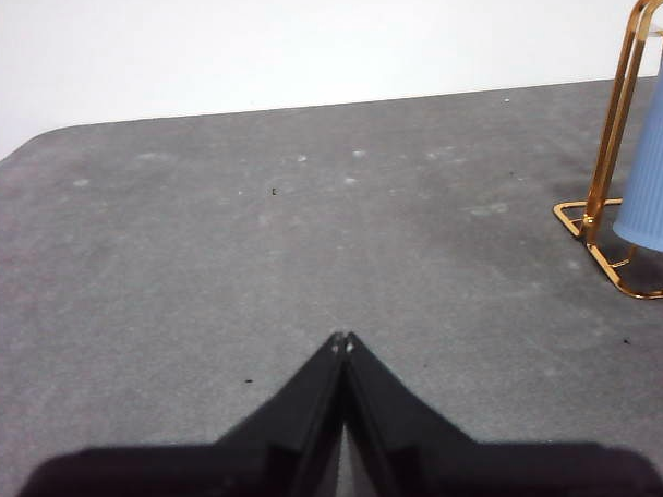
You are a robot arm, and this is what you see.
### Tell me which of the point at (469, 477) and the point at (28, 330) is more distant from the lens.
the point at (28, 330)

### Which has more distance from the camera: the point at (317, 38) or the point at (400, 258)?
the point at (317, 38)

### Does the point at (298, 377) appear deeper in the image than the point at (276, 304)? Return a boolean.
false

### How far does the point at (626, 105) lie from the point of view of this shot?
31.1 centimeters

